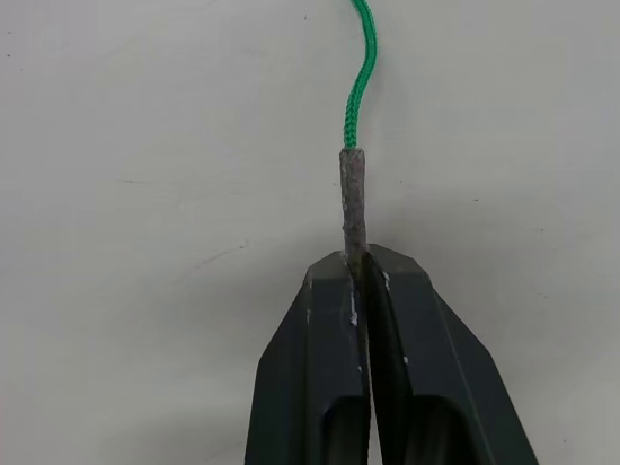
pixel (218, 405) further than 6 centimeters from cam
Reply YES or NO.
YES
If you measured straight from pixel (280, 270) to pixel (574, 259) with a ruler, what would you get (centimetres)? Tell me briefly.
Roughly 6.6 centimeters.
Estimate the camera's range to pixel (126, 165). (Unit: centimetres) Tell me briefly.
That's 10.6 centimeters.
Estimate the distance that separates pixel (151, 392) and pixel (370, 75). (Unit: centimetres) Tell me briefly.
Estimated: 8.8 centimeters.
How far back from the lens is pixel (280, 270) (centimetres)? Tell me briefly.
It's 9.9 centimeters away.
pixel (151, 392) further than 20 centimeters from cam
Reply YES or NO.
NO
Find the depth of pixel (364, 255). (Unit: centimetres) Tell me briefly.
It's about 9.4 centimeters away.
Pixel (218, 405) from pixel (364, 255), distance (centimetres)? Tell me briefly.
About 4.6 centimeters apart.
